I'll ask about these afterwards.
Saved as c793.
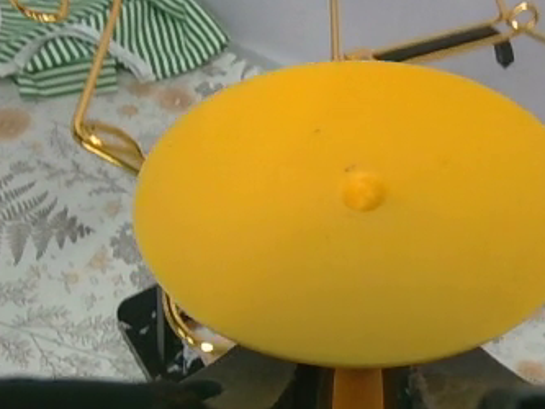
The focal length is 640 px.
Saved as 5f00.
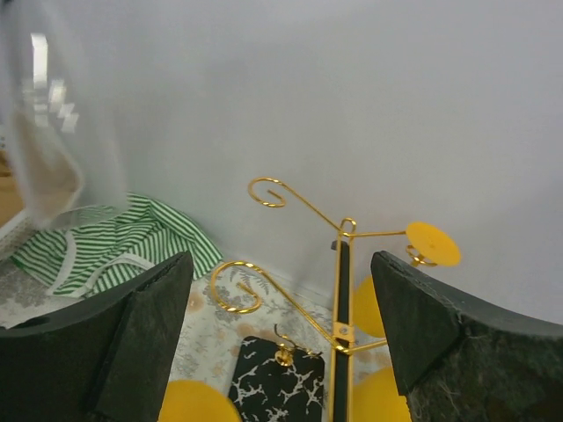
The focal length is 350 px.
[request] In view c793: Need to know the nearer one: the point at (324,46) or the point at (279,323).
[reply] The point at (279,323).
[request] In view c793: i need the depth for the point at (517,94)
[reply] 67.9 cm.
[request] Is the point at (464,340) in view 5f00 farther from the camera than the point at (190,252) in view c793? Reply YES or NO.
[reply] NO.
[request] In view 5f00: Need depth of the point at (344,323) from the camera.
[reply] 31.1 cm.
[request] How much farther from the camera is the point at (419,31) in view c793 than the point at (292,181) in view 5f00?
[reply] 13.1 cm.
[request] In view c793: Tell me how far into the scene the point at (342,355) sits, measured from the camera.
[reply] 8.1 cm.
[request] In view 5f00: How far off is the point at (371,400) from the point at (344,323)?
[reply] 12.4 cm.
